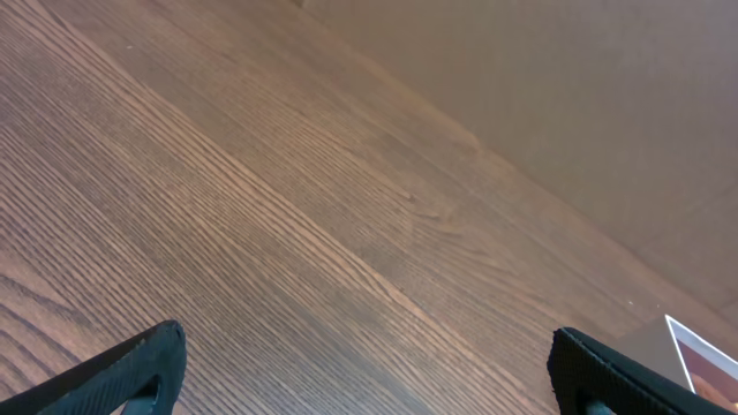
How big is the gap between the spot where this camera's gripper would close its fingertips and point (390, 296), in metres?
0.209

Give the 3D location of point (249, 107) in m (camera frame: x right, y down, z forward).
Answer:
(-0.124, -0.103, 0.381)

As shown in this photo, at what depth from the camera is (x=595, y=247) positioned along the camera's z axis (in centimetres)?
52.7

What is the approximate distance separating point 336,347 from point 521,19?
483 millimetres

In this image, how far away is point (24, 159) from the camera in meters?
0.238

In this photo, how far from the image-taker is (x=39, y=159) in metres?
0.243

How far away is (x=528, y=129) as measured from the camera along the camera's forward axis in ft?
1.832

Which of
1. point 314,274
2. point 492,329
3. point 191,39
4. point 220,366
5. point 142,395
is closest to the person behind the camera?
point 142,395

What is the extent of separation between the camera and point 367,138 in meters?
0.445

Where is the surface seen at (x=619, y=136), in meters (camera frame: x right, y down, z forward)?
(0.341, -0.099, 0.510)

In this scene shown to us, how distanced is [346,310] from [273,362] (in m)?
0.065

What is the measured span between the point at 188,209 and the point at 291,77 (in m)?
0.253

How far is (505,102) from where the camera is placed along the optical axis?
0.555m

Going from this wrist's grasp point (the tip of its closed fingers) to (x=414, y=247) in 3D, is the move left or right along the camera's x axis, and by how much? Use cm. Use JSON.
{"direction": "right", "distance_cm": 4.2}

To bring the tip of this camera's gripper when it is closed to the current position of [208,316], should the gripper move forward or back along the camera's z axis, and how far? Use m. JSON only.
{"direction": "forward", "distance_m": 0.130}

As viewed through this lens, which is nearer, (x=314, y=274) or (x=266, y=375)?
(x=266, y=375)

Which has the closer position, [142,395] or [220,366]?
[142,395]

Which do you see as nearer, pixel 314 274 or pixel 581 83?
pixel 314 274

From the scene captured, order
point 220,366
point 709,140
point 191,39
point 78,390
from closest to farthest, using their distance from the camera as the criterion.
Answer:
point 78,390
point 220,366
point 191,39
point 709,140

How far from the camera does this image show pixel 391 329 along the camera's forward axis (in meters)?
0.279

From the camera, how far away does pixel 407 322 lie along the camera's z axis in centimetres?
29.1

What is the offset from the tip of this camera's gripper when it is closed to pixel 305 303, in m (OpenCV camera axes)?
(-0.045, 0.032, 0.166)

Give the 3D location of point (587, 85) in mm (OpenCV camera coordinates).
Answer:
(291, -166, 500)

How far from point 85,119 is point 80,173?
5.8 cm

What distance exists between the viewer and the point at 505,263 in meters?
0.403

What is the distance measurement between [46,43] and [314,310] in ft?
1.054

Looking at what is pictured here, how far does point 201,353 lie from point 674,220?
2.035 ft
